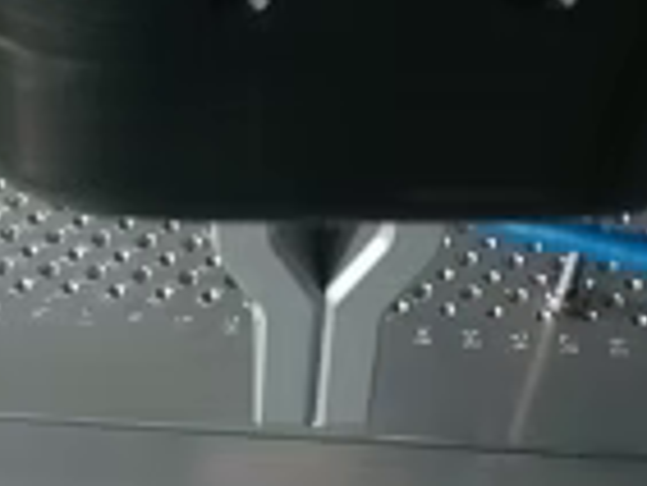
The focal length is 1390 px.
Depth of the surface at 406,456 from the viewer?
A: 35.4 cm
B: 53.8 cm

B

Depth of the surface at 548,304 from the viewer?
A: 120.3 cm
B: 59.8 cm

B

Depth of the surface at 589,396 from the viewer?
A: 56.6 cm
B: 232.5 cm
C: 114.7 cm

A

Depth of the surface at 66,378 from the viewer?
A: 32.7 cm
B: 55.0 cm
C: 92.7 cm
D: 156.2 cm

B

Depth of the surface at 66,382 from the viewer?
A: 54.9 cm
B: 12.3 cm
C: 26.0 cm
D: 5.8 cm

A

